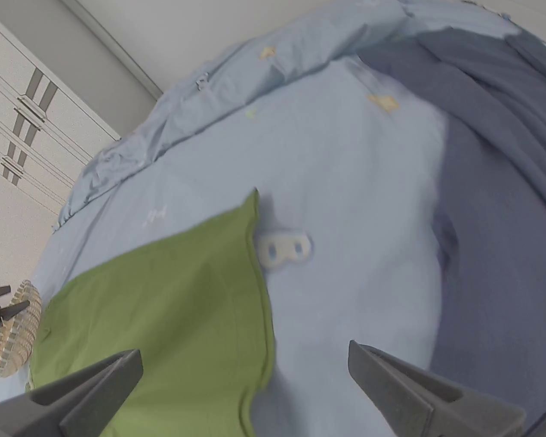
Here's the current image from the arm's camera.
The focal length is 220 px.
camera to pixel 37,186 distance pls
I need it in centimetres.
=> 128.4 centimetres
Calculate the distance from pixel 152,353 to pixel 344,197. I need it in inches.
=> 7.9 inches
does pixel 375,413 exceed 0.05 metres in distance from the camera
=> Yes
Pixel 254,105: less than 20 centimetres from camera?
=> No
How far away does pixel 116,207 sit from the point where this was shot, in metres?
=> 0.435 metres
